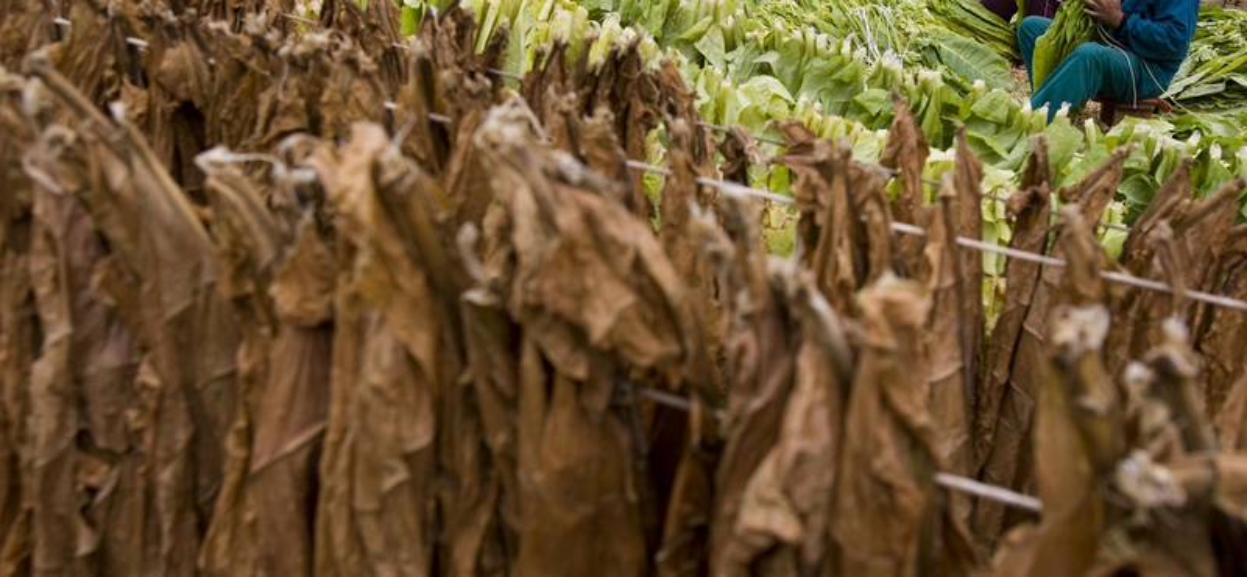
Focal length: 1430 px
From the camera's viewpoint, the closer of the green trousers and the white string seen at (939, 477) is the white string.
